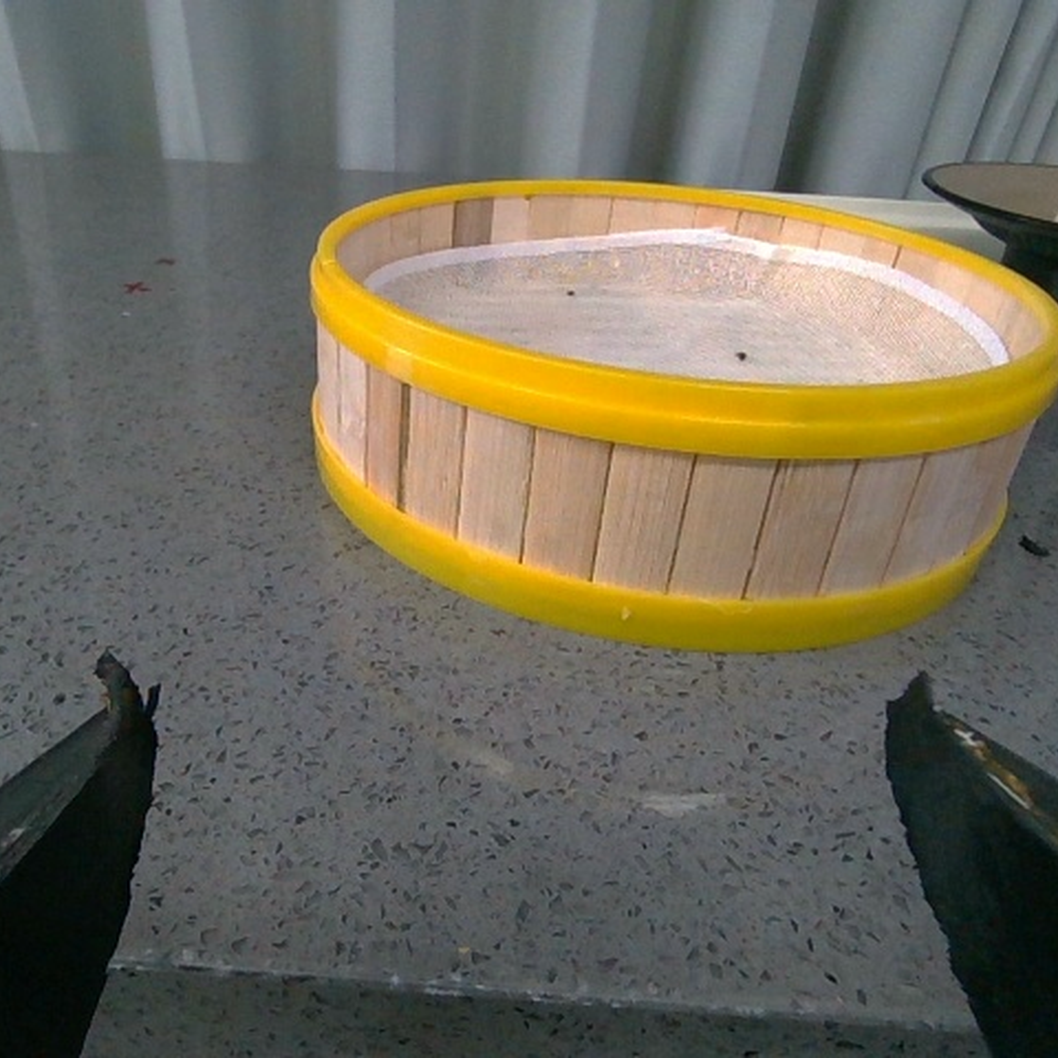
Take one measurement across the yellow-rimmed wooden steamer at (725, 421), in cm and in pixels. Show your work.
Physical size ≈ 18.0 cm
Edges: (320, 379), (1019, 453)
Size in the image = √((1019 - 320)² + (453 - 379)²) = 703 px
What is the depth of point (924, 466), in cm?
19.4
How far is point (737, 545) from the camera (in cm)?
19.7
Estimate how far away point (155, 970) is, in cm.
14.2
